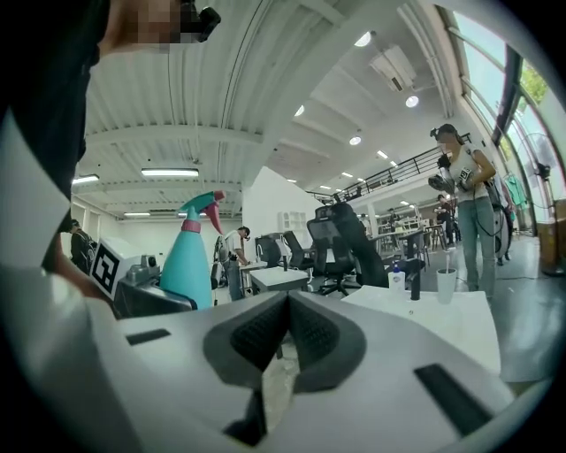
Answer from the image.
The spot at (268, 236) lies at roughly 286.2 cm from the camera.
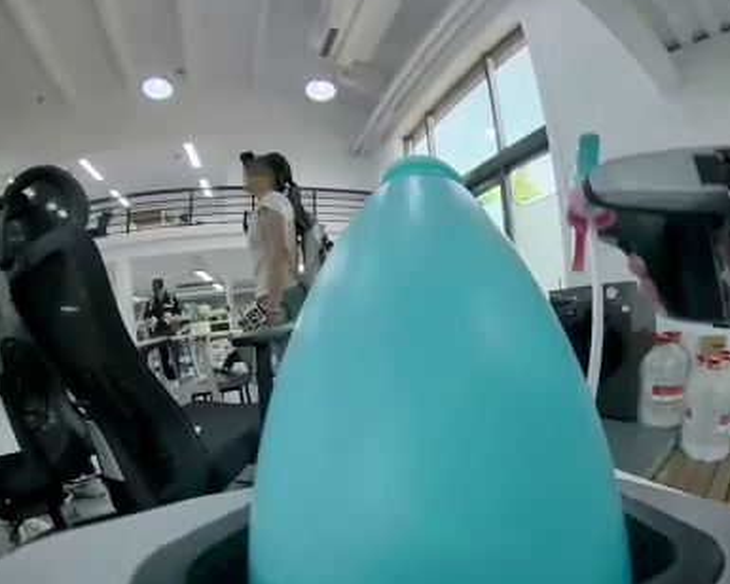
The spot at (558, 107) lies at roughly 225.8 cm from the camera.
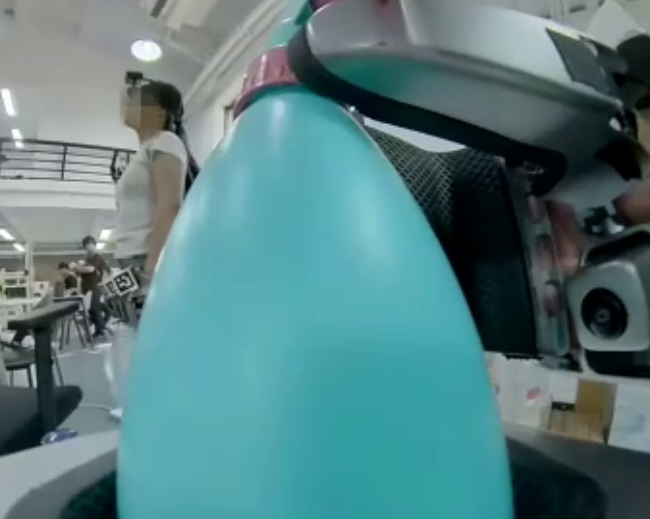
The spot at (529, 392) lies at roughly 127.3 cm from the camera.
